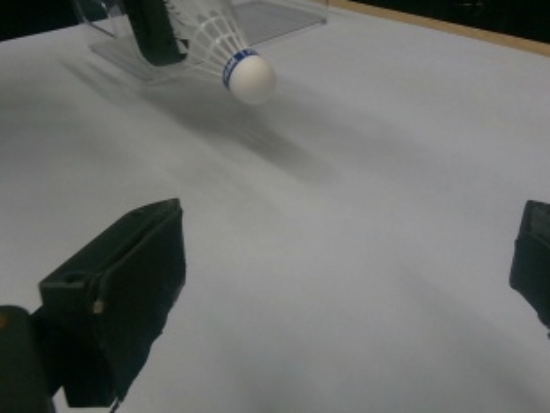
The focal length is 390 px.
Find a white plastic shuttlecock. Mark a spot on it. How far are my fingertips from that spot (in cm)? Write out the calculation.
Where the fingertips would meet: at (339, 220), depth ≈ 11.2 cm
White plastic shuttlecock: at (208, 31), depth ≈ 20.9 cm
Forward = object depth - fingertip depth = 20.9 - 11.2 = 9.7 cm
Right of the fingertips ≈ -6.3 cm
Down from the fingertips ≈ -9.7 cm
Total distance = sqrt(forward^2 + right^2 + down^2) = sqrt(9.7^2 + (-6.3)^2 + (-9.7)^2) = 15.1 cm
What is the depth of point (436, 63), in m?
0.377
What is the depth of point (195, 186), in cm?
24.9
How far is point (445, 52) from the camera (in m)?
0.396
